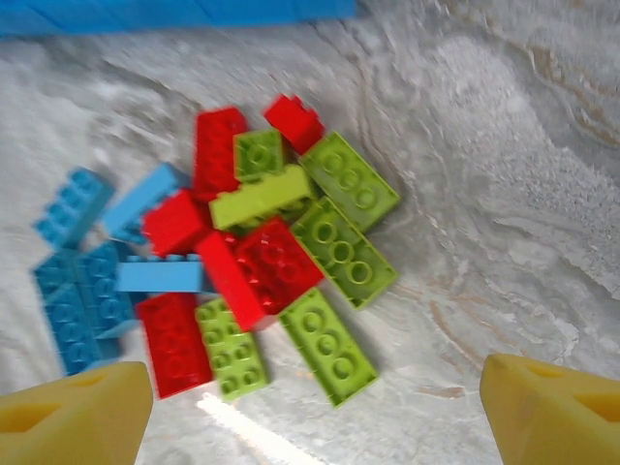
Input: Pixel (159, 56): how much farther than the legos seen at (271, 252)? Use centimetres.
Output: 9
Input: Guess how far pixel (259, 60) is from the lens. Use centimetres.
Output: 29
Input: Please report the distance between the lens and pixel (40, 133). Use centimetres.
Output: 35
Input: Distance, pixel (293, 429) to the legos seen at (271, 252)? Use centimetres.
Output: 11
Input: What's the distance from my viewpoint to pixel (397, 257)? Use centimetres.
Output: 23
Input: Work out how far pixel (128, 426) is from the camera's viewpoint. Use centimetres.
Output: 8
Input: Quick one: depth of pixel (293, 429)? Use centimetres.
Output: 23
